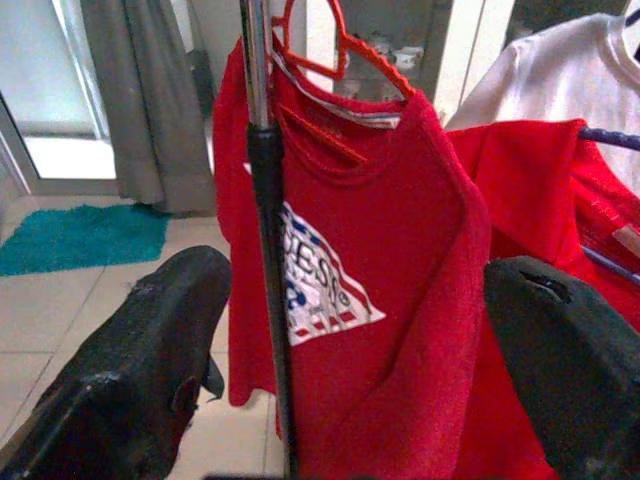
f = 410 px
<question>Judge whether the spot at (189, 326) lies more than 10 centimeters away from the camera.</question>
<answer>no</answer>
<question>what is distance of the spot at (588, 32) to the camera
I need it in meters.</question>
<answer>About 0.363 meters from the camera.</answer>
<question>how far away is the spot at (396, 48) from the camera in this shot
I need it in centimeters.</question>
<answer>Maybe 101.2 centimeters.</answer>
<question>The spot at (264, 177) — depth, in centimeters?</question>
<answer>34.2 centimeters from the camera.</answer>
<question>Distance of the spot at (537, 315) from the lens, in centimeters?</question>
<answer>Depth: 7.8 centimeters.</answer>
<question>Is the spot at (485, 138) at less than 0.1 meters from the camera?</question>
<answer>no</answer>
